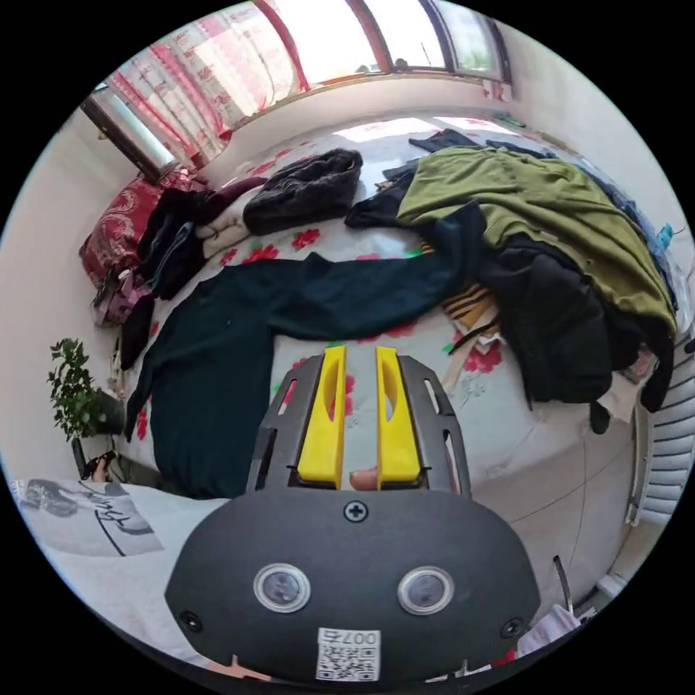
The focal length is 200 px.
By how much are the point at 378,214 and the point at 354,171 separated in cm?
19.0

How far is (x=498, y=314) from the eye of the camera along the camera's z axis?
0.292 meters

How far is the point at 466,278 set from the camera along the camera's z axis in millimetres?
304

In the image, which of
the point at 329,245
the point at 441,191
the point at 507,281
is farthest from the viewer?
the point at 329,245

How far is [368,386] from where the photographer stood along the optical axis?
0.343 m

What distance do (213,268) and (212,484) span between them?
2.435 feet

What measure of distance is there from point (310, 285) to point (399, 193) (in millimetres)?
336

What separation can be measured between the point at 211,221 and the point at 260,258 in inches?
12.82

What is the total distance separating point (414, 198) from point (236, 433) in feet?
2.202

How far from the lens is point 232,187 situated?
1.752 ft

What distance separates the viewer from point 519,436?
0.799 feet

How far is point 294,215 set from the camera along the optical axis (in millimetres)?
515

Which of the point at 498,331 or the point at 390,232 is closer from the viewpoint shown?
the point at 498,331

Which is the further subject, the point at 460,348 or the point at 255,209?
the point at 255,209

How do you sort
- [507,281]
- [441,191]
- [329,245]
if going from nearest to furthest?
[507,281]
[441,191]
[329,245]

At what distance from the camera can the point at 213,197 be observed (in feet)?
1.665

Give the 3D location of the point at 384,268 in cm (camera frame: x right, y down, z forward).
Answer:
(8.2, -17.6, 40.0)

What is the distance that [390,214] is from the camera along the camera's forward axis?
42.4cm

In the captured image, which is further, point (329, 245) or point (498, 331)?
point (329, 245)

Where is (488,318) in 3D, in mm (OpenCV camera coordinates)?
(254, -61, 304)

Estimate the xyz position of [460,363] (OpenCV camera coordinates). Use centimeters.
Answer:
(19.6, 1.8, 31.0)

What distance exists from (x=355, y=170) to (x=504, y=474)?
804 mm

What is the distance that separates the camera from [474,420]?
0.278m
